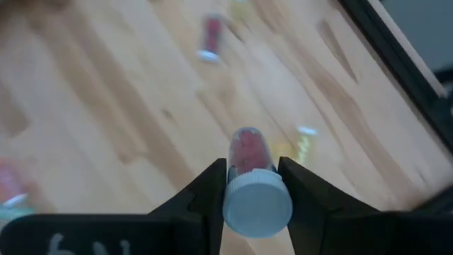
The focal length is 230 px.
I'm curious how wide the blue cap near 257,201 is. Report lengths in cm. Maybe 2.4 centimeters.
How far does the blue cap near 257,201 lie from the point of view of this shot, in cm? 8.1 centimeters, roughly.
